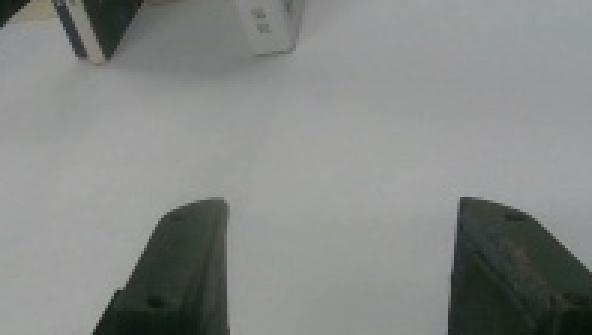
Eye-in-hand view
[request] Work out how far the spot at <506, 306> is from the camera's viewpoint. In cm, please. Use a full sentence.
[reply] The camera is separated from the spot at <506, 306> by 7.9cm.
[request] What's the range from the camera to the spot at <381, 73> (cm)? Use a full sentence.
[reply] The spot at <381, 73> lies at roughly 22.2cm from the camera.
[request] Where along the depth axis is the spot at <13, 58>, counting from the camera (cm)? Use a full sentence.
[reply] Measured from the camera, the spot at <13, 58> is 31.0cm away.
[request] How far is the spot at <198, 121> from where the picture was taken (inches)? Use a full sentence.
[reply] In this image, the depth of the spot at <198, 121> is roughly 9.2in.
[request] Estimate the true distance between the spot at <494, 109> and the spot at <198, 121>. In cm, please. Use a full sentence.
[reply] A string stretched from the spot at <494, 109> to the spot at <198, 121> would measure 10.1cm.
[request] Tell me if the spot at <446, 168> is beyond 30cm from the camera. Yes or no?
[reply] No
